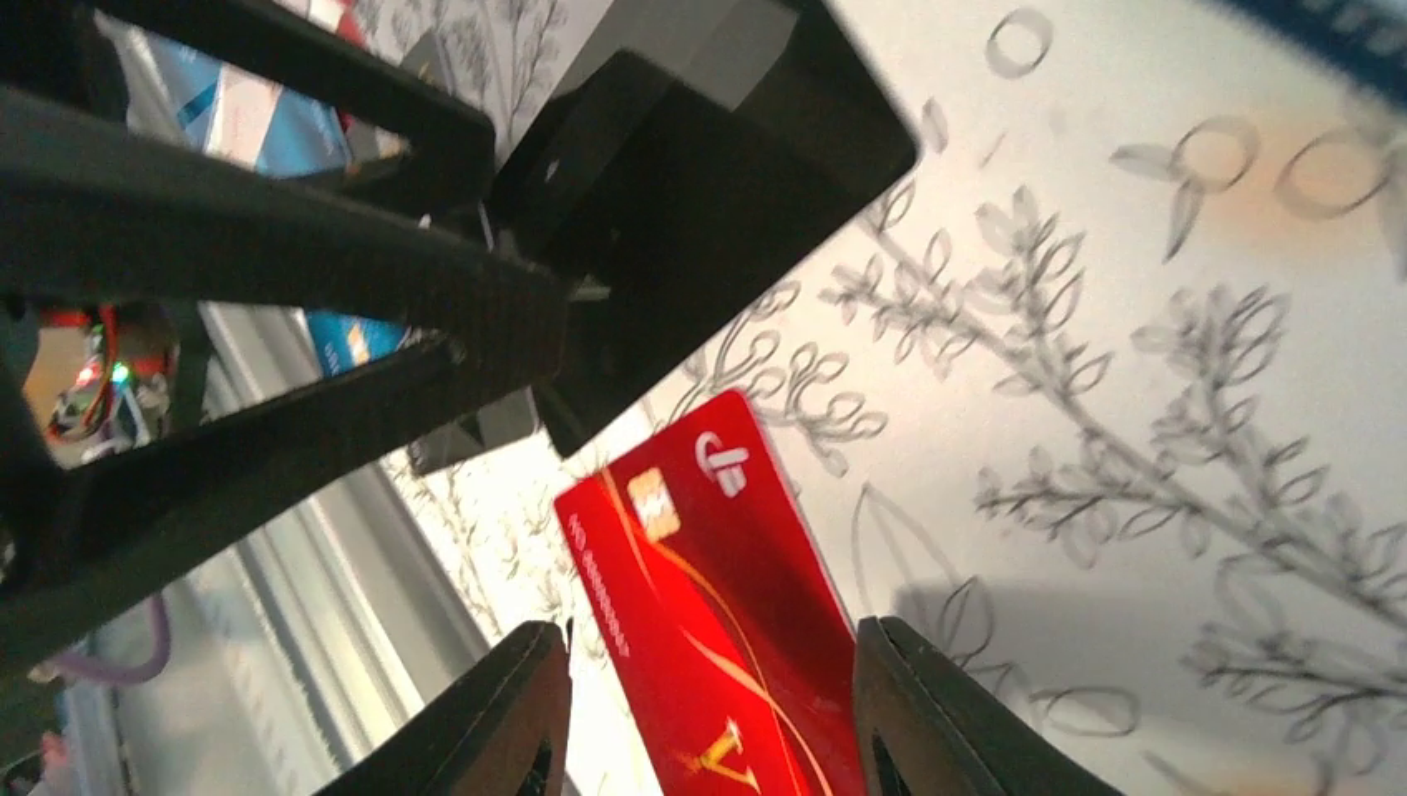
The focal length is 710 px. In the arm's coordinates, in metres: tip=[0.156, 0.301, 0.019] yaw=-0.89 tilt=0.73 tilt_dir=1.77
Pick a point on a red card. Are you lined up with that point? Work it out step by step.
Red card: pixel (725, 626)
Going straight down, the gripper lands at: (779, 622)
Offset right in the image ≈ -0.010 m
Offset up in the image ≈ -0.003 m
Image right, in the arm's axes = (cos(yaw), sin(yaw)) = (cos(-0.89), sin(-0.89)) = (0.629, -0.777)
Image up, in the arm's axes = (-sin(yaw), cos(yaw)) = (0.777, 0.629)
Move = offset right × image right + offset up × image up = -0.010 × (0.629, -0.777) + (-0.003) × (0.777, 0.629) = (-0.009, 0.006) m
Target = tip + move = (0.156, 0.301) + (-0.009, 0.006) = (0.147, 0.307) m
Length of the move = √((-0.009)² + 0.006²) = 0.011 m
Lined up (within 0.02 m)? 0.011 < 0.02, so yes
